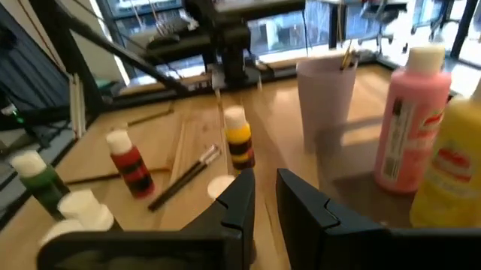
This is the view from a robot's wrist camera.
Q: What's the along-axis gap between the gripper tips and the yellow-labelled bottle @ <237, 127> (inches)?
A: 7.6
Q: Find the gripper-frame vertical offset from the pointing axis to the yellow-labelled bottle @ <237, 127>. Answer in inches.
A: down by 1.7
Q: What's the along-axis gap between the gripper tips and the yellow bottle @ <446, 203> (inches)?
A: 2.7
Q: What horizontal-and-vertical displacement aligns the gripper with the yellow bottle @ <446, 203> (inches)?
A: right by 6.0; down by 2.6
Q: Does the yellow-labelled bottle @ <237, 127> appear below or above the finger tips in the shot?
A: above
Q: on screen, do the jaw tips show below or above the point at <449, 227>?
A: above
